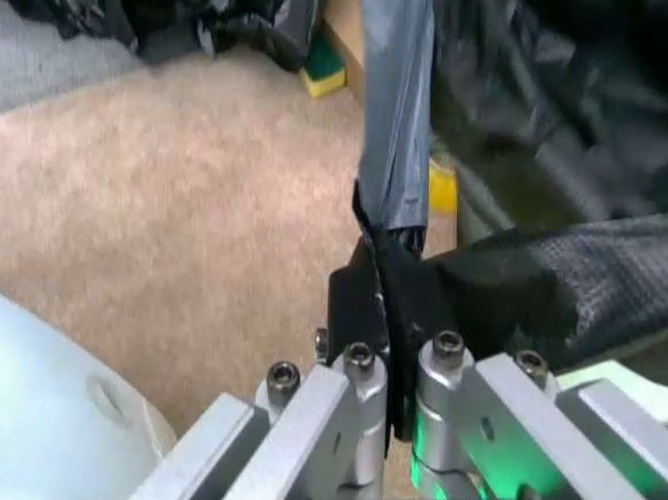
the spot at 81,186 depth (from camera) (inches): 23.7
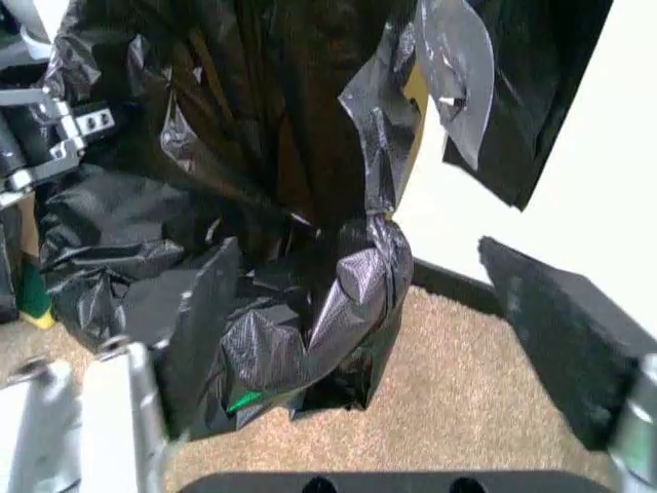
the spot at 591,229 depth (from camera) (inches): 18.2
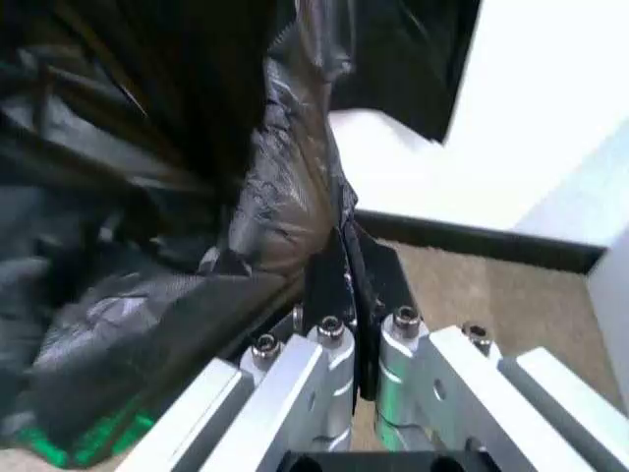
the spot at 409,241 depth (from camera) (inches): 24.2
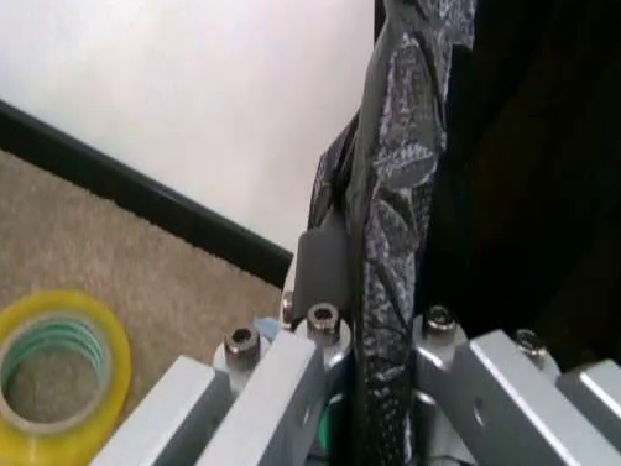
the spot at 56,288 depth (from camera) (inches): 17.2
